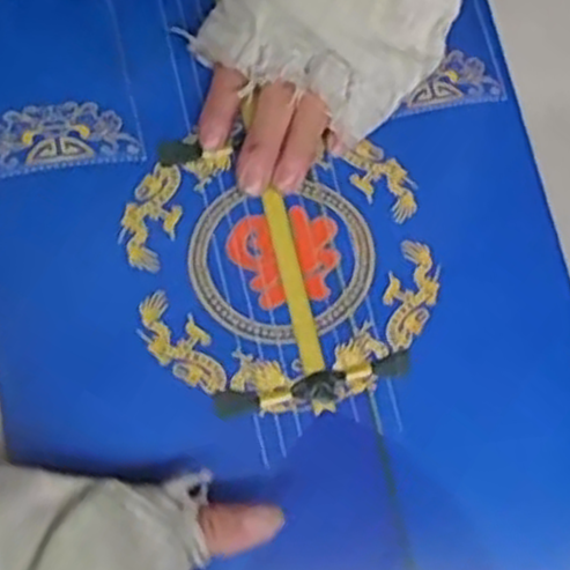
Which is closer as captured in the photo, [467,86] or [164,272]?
[164,272]

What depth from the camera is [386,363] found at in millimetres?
421

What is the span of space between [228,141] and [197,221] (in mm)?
43

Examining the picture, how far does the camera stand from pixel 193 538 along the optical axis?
1.182ft

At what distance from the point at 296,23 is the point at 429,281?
0.139 meters

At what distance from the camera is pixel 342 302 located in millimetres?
427

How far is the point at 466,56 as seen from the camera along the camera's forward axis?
1.534 feet

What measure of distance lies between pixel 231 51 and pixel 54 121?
0.090 meters

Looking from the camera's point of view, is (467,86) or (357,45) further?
(467,86)

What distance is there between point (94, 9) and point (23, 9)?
33 mm

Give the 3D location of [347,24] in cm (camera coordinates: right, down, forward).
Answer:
(3.0, -12.4, 42.1)

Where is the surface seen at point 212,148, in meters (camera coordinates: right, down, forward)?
(-0.035, -0.067, 0.434)

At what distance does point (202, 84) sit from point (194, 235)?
0.078 m

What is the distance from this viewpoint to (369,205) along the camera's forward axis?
1.449 ft

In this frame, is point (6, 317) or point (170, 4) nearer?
point (6, 317)

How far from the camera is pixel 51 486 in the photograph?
0.352m

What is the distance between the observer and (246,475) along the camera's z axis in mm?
403

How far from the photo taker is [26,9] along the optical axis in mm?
435

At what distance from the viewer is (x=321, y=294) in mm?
427

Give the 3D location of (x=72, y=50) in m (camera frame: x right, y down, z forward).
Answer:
(-0.103, -0.114, 0.435)

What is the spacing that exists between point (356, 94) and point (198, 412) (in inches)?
6.71
